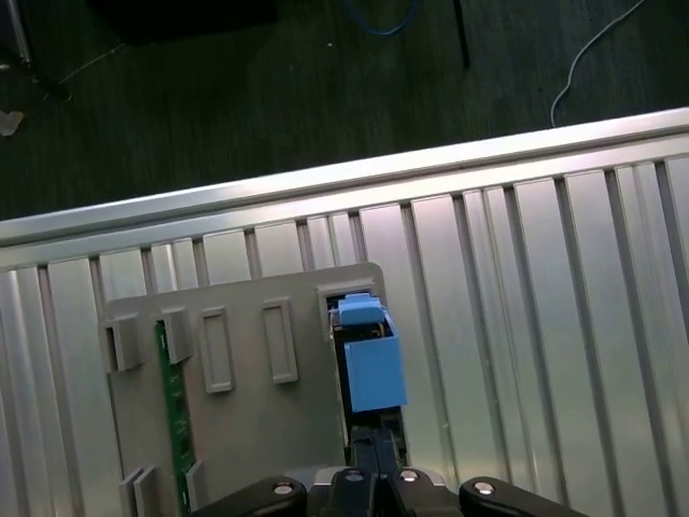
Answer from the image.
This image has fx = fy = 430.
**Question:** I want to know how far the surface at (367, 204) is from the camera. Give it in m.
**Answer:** 0.32 metres

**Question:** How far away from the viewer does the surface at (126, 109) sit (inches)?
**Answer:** 45 inches

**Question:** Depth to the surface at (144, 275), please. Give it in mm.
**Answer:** 317 millimetres

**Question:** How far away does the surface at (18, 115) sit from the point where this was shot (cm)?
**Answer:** 112 centimetres

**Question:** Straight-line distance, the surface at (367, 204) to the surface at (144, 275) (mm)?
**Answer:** 175 millimetres

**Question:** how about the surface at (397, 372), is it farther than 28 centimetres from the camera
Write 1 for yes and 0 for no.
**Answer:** 0

